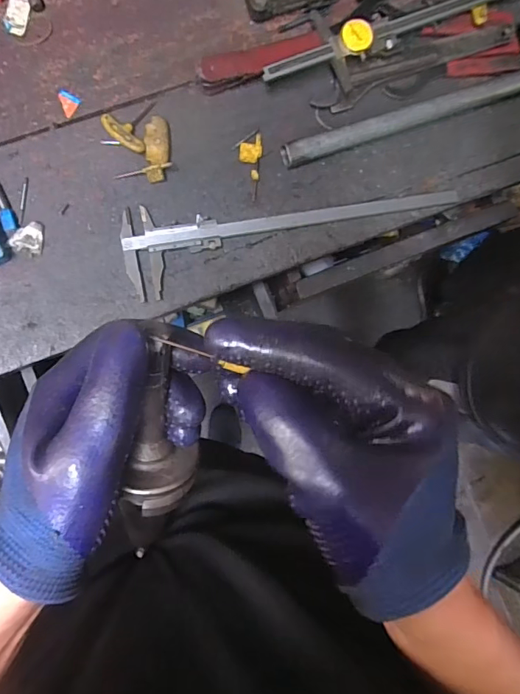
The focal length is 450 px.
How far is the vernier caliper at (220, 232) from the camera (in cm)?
53.0
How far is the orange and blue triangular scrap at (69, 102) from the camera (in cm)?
51.2
